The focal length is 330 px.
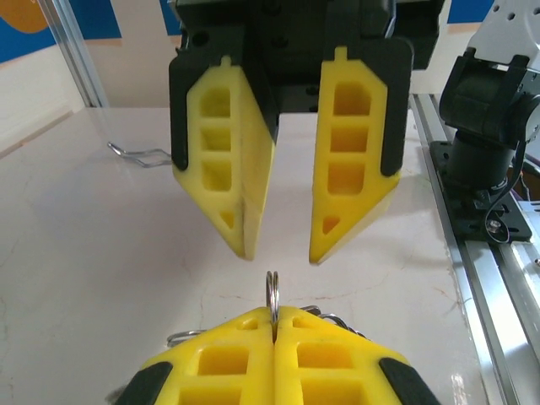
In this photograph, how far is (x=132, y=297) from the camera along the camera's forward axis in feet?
1.037

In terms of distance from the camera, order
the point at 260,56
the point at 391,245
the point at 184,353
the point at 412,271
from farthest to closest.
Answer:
the point at 391,245 > the point at 412,271 > the point at 260,56 > the point at 184,353

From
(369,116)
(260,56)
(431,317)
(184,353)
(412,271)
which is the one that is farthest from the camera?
(412,271)

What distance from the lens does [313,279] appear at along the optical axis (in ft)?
1.031

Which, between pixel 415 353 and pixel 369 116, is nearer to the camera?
pixel 369 116

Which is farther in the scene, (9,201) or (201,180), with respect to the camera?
(9,201)

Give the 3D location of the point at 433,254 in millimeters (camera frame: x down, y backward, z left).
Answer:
(52, -325, -161)

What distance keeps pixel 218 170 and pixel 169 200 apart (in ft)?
1.125

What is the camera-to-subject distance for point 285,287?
310 millimetres

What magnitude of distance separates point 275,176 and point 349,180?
356mm

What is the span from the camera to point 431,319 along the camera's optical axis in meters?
0.271

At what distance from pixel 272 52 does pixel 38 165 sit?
572 millimetres

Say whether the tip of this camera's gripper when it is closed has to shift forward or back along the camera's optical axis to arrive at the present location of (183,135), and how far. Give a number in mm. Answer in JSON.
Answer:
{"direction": "forward", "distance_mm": 17}

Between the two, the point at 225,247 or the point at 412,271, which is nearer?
the point at 412,271

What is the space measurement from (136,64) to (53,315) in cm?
61.7

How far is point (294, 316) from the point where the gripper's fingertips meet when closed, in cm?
1.2

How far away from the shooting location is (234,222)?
0.359ft

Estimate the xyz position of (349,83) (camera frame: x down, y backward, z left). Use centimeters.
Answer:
(-3.5, -9.7, -2.3)

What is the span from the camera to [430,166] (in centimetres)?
44.7

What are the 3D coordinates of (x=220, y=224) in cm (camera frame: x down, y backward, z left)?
(0.7, -11.0, 1.6)

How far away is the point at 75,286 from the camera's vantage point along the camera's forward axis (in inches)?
13.10

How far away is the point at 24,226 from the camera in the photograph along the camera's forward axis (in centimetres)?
41.9

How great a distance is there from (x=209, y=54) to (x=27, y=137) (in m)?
0.724

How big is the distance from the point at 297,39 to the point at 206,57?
1.34 inches

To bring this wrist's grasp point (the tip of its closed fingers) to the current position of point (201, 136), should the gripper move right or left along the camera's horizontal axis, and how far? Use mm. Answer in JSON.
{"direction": "left", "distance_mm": 25}

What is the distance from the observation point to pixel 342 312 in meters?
0.284

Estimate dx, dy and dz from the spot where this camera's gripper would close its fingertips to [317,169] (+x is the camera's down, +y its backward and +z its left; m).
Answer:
(-0.045, -0.007, -0.013)
